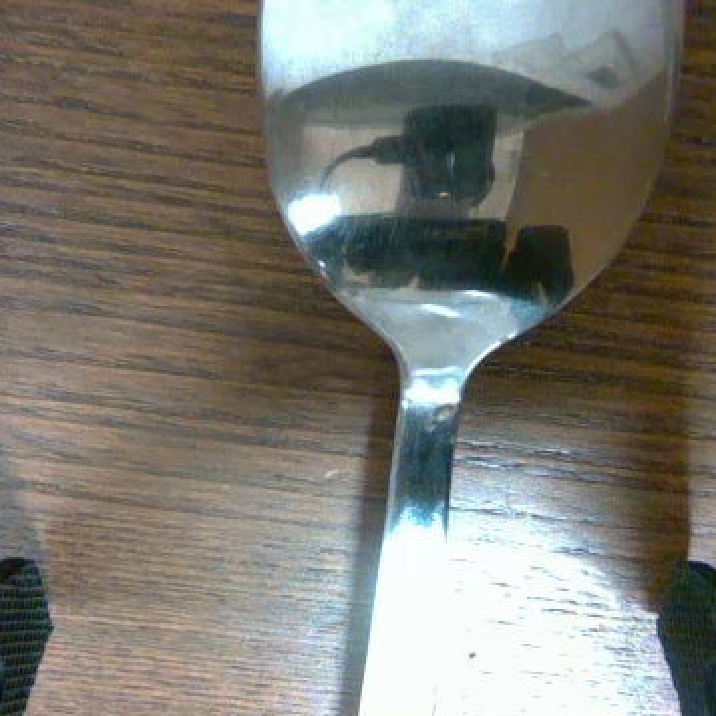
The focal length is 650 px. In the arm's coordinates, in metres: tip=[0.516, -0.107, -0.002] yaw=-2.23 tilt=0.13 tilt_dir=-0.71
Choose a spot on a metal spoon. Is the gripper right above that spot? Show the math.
Metal spoon: pixel (468, 116)
Where the gripper would land: (344, 575)
Gap right in the image: about 0.013 m
Gap up in the image: about 0.065 m
Image right, in the arm's axes = (cos(yaw), sin(yaw)) = (cos(-2.23), sin(-2.23)) = (-0.612, -0.790)
Image up, in the arm's axes = (-sin(yaw), cos(yaw)) = (0.790, -0.612)
Move = gap right * image right + gap up * image up = 0.013 * (-0.612, -0.790) + 0.065 * (0.790, -0.612) = (0.043, -0.050) m
New position = tip + move = (0.516, -0.107) + (0.043, -0.050) = (0.559, -0.157) m
Distance to move = sqrt(0.043^2 + (-0.050)^2) = 0.066 m
Lined up (within 0.02 m)? 0.066 >= 0.02, so no
